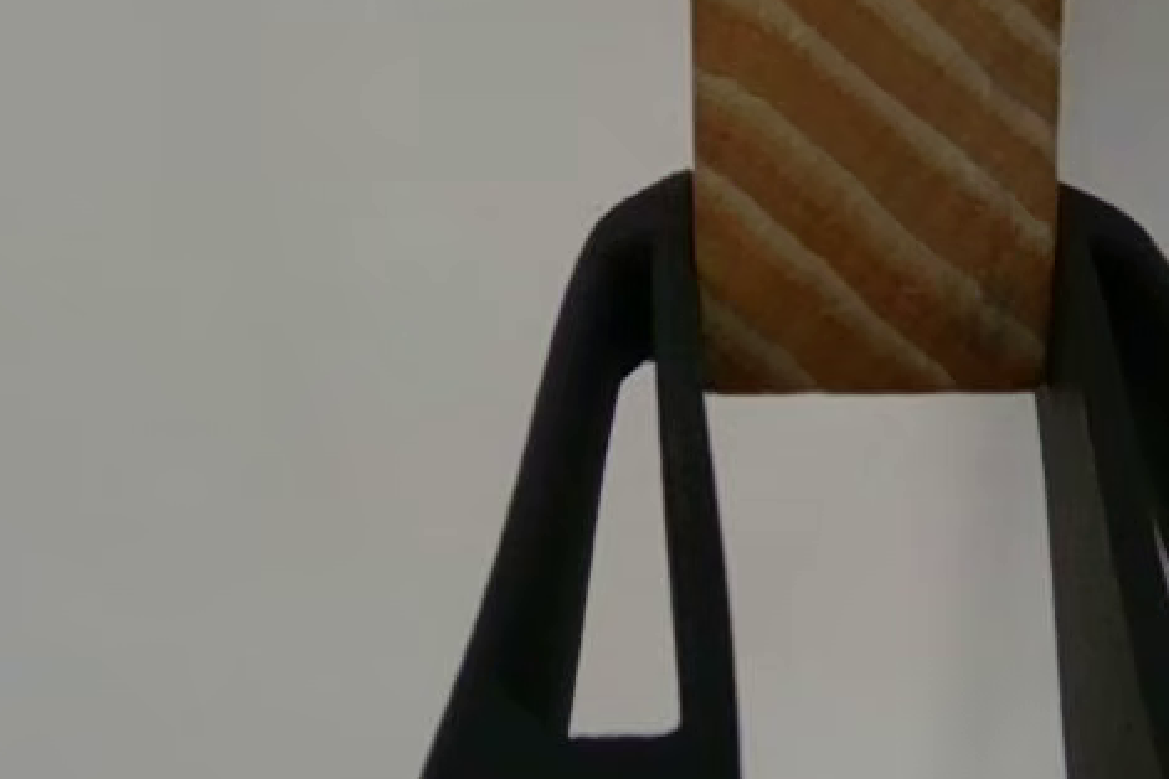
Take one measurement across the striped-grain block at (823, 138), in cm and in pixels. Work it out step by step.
Physical size ≈ 2.4 cm
Edges: (696, 138), (1053, 138)
Size in the image = 1053 - 696 = 357 px
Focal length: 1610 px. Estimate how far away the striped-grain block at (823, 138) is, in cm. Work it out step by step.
Distance = focal length * physical size / size in the image = 1610 * 2.4 / 357 = 10.8 cm
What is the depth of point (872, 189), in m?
0.11
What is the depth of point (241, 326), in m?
0.27
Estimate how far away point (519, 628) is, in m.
0.09
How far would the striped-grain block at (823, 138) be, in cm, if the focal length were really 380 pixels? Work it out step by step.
Distance = focal length * physical size / size in the image = 380 * 2.4 / 357 = 2.6 cm
